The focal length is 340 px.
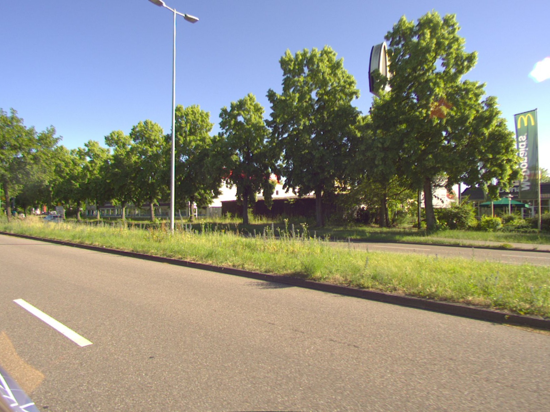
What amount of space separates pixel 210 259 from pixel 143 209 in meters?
66.2

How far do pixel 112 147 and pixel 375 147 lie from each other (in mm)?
47961

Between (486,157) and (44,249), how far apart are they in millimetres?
23999

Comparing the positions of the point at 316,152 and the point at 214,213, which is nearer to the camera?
the point at 316,152

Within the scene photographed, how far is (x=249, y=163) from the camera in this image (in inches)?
1489

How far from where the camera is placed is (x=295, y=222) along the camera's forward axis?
39.7 metres

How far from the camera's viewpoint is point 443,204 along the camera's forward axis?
25778 millimetres

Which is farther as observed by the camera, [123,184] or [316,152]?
[123,184]

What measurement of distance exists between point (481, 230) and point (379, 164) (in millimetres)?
12439

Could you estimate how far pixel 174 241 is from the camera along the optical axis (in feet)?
41.7

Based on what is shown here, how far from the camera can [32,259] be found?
11.5 meters

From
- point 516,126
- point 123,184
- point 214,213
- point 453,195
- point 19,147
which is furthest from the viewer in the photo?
point 214,213

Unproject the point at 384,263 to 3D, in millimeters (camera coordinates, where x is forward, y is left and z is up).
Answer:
(8274, -2632, -1349)

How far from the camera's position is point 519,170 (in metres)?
26.2

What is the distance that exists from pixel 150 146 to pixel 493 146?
1745 inches

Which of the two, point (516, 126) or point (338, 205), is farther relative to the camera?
point (338, 205)

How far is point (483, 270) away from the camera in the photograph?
283 inches

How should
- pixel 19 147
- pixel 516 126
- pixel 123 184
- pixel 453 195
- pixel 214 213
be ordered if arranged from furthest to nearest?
pixel 214 213
pixel 123 184
pixel 19 147
pixel 516 126
pixel 453 195

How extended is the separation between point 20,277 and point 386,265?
346 inches

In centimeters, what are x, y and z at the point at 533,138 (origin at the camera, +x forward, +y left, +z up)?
(2610, -1953, 497)

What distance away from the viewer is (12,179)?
99.8 ft

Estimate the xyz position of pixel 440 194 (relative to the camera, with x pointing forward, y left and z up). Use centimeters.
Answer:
(3074, -1476, 98)

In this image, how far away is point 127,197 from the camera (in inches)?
2295
